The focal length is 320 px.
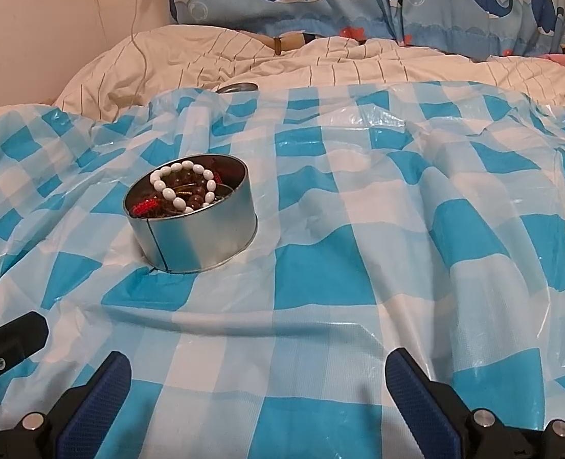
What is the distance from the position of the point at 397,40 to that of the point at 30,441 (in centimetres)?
111.2

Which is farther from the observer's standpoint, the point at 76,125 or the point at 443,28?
the point at 443,28

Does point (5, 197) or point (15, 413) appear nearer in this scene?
point (15, 413)

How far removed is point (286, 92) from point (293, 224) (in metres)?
0.44

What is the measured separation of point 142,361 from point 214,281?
0.07 metres

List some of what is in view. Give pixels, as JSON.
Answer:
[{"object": "white bead bracelet", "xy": [183, 185]}, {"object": "small round metal lid", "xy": [238, 88]}]

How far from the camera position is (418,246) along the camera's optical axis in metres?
0.18

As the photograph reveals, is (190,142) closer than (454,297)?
No

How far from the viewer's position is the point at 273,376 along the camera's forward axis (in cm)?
14.0

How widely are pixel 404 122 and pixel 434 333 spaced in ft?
1.04

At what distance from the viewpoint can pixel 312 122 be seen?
38.7 cm

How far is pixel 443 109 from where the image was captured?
0.40 meters

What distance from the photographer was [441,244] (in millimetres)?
176

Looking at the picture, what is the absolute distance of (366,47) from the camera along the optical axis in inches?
29.84

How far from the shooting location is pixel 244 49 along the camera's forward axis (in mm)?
871

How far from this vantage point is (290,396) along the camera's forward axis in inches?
5.12

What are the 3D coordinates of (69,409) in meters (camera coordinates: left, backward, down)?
(0.058, -0.061, 0.048)

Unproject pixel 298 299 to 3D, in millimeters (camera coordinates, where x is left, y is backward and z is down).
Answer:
(-9, -168, 38)
